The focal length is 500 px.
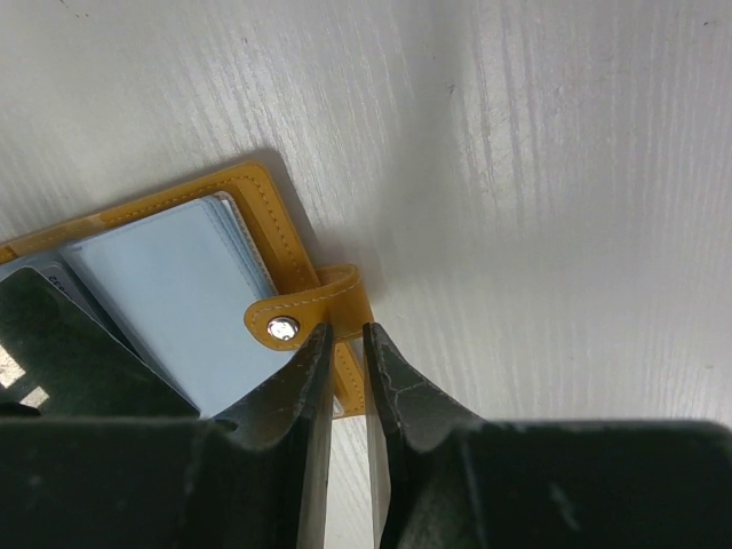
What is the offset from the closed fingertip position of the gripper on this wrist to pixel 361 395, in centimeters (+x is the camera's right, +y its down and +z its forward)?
(0.4, 2.8, 3.7)

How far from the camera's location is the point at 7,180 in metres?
0.157

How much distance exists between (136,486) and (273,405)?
0.054 meters

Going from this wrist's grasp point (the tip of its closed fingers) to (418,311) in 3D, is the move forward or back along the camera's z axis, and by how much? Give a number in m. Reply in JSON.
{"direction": "forward", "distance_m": 0.023}

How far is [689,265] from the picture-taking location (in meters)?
0.155

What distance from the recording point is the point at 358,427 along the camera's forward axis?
8.07 inches

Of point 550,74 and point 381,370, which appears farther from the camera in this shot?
point 550,74

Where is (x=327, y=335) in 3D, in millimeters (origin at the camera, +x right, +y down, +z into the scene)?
(-10, 16, 130)

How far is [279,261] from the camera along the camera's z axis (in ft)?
0.526

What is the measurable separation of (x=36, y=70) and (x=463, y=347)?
160mm

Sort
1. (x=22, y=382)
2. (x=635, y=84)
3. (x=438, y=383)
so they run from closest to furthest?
(x=635, y=84)
(x=22, y=382)
(x=438, y=383)

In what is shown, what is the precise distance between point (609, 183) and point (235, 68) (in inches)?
4.35

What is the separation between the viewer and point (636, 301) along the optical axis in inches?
6.42

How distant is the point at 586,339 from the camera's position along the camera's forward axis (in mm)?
172

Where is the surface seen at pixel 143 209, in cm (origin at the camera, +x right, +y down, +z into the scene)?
(-7.1, -2.1, 15.6)

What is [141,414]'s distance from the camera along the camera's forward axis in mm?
177

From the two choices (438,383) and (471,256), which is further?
(438,383)

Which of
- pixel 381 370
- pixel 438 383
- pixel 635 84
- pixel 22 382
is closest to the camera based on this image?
pixel 381 370

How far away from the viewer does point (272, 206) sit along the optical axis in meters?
0.151

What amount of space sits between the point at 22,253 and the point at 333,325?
0.113 m

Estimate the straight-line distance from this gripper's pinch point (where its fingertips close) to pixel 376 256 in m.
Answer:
0.028

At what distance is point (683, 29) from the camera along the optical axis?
12.2cm

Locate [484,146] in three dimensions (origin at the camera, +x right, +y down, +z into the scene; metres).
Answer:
(0.033, -0.036, 0.141)

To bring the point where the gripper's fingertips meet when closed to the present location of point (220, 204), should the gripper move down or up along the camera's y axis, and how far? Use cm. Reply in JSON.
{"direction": "up", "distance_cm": 3.9}

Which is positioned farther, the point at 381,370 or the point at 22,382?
the point at 22,382

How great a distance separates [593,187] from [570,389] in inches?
3.14

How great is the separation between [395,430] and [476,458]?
38 millimetres
